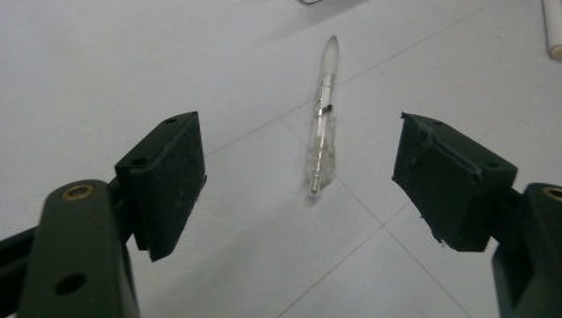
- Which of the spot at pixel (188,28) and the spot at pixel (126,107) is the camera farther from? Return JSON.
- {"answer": "spot at pixel (188,28)"}
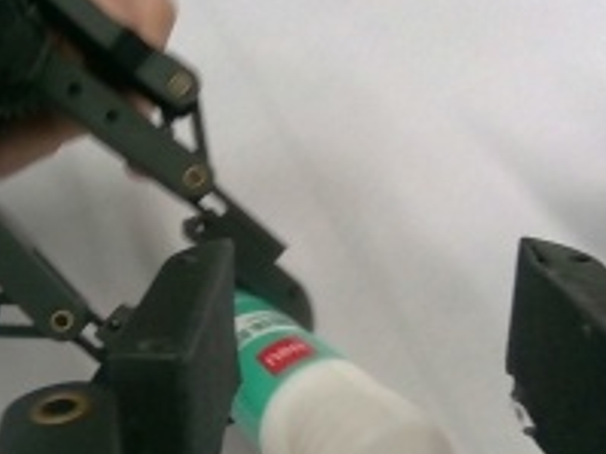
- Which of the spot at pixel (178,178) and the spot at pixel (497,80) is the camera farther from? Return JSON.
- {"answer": "spot at pixel (497,80)"}
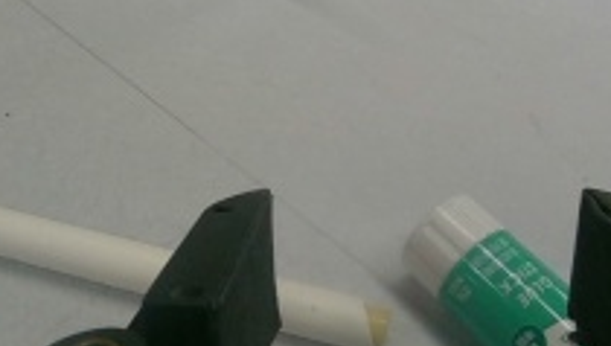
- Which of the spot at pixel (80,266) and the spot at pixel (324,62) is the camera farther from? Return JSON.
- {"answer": "spot at pixel (324,62)"}
